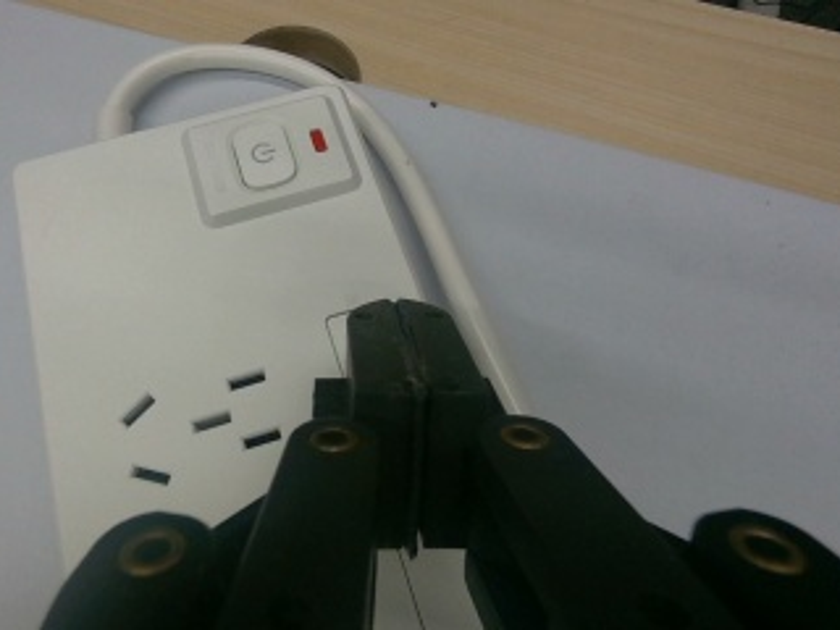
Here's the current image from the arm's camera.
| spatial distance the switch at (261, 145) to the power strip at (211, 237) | 1.0 inches |
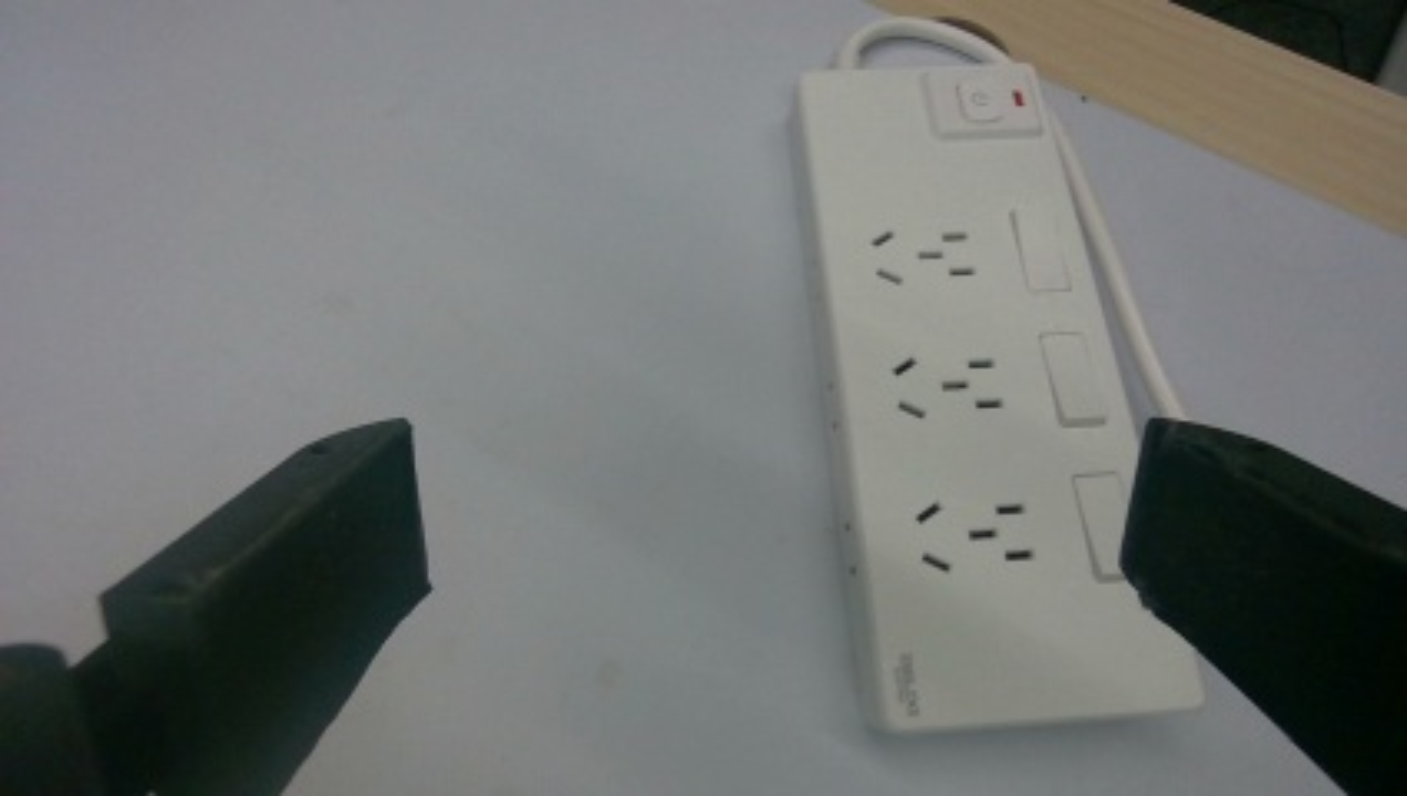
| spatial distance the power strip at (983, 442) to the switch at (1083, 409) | 1.2 inches |
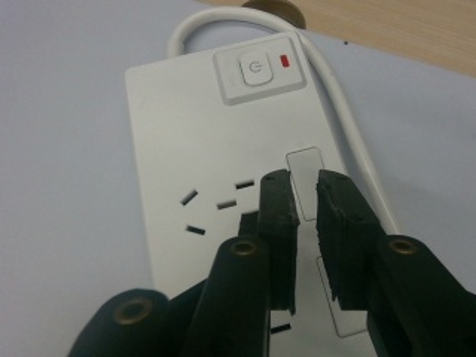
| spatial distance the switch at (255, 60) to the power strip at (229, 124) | 1.3 inches |
